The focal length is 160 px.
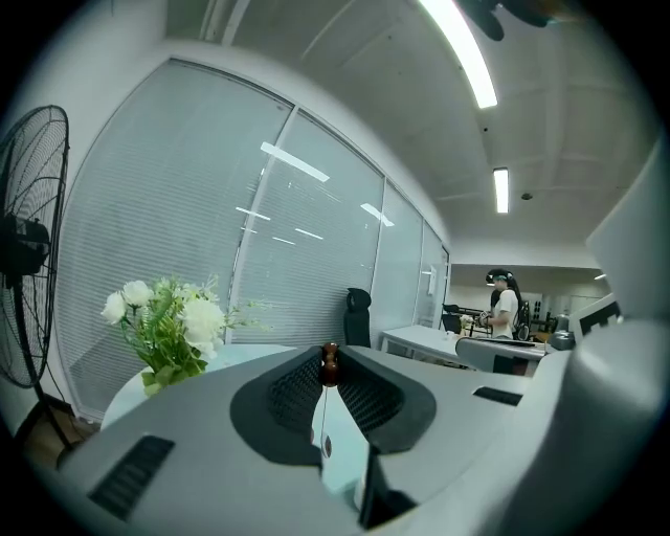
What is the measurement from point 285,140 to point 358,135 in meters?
0.86

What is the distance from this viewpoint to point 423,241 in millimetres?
2224

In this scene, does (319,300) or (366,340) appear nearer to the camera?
(319,300)

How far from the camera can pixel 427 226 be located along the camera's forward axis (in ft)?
7.76

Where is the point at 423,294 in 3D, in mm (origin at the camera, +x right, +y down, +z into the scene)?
(1431, 414, 2293)

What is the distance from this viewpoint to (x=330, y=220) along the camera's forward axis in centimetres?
109.5

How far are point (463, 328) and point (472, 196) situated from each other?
2.37 meters

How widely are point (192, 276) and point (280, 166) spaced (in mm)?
784

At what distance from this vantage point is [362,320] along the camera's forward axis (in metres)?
1.21

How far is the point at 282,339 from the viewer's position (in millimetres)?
890

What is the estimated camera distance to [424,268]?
2.27 metres

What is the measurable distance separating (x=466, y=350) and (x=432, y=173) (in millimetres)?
3542

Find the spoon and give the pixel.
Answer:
[329, 363]

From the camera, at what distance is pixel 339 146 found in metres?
1.13

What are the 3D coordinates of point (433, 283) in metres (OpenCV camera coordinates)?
(1.858, 0.269, 2.625)

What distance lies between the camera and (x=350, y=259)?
1.23 meters

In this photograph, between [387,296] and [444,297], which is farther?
[444,297]

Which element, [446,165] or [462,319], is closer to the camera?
[462,319]
